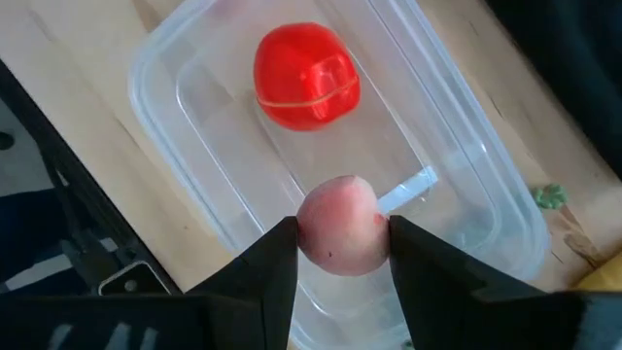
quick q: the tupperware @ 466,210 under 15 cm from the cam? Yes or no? no
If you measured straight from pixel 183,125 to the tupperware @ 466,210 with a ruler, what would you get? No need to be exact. 21 cm
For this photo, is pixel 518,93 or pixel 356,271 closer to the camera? pixel 356,271
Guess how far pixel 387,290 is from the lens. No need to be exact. 23 cm
